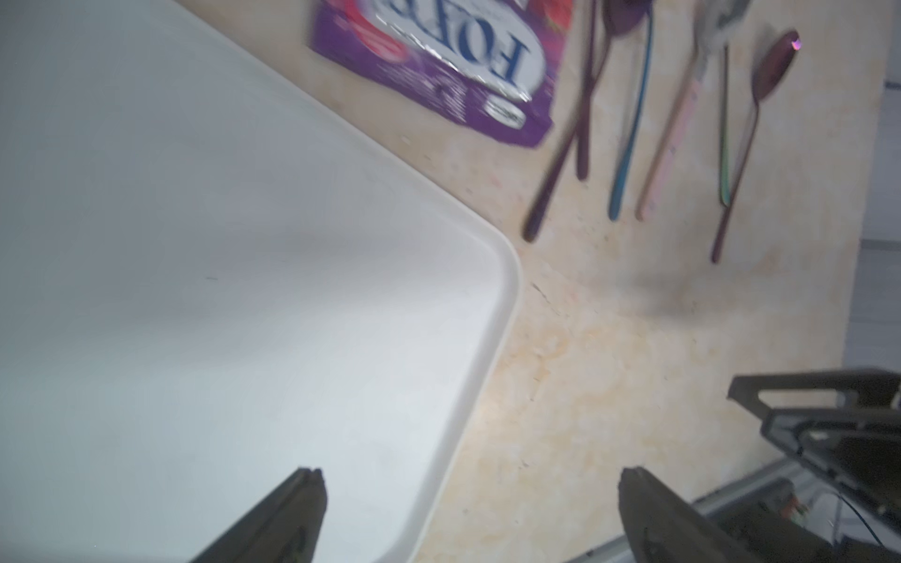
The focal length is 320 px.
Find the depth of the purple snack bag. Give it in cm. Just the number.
15.9

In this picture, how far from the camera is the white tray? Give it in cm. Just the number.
14.2

